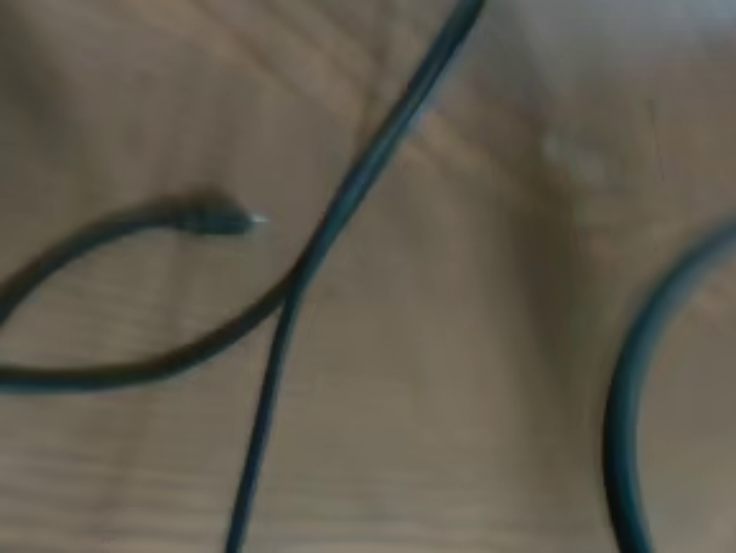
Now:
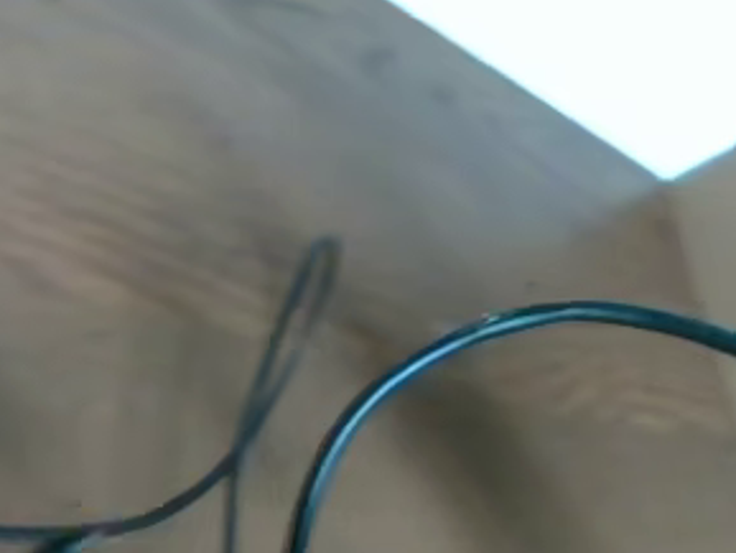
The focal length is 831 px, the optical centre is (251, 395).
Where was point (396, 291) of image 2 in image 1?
[523, 89]
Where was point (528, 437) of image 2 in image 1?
[602, 307]
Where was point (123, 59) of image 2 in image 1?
out of view
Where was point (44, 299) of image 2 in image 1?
out of view
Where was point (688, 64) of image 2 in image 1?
out of view
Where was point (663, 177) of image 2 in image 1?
out of view
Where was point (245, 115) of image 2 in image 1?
out of view
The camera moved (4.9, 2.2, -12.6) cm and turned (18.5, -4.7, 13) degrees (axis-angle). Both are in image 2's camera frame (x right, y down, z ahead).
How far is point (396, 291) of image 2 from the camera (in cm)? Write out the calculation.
Same point in image 1: (523, 89)
Lens distortion: small
Without the rotation = (523, 89) rotated by (-18.5, 4.7, -13) degrees = (534, 307)
Parallax in x = 534 − 396 = 138 px
Pixels from centre = 534 − 251 = 283 px
Depth = (focal length × move right − pixels from centre × move ahead) ÷ parallax = (831 × 4.9 − 283 × (-12.6)) ÷ 138 = (4071.9 − (-3565.8)) ÷ 138 = 7637.7 ÷ 138 = 55.3 cm
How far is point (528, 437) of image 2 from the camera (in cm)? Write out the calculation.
Same point in image 1: (602, 307)
Lens distortion: small
Without the rotation = (602, 307) rotated by (-18.5, 4.7, -13) degrees = (687, 489)
Parallax in x = 687 − 528 = 159 px
Pixels from centre = 687 − 251 = 436 px
Depth = (focal length × move right − pixels from centre × move ahead) ÷ parallax = (831 × 4.9 − 436 × (-12.6)) ÷ 159 = (4071.9 − (-5493.6)) ÷ 159 = 9565.5 ÷ 159 = 60.2 cm
